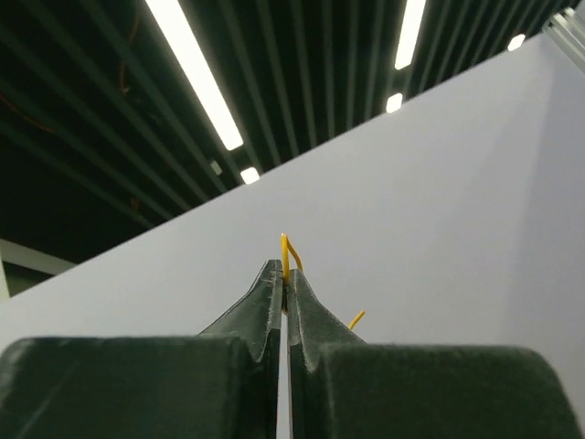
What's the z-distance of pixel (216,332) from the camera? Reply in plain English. About 0.08 metres from the camera.
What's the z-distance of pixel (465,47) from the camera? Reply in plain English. About 2.69 metres from the camera.
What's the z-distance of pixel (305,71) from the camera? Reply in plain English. About 2.23 metres from the camera.
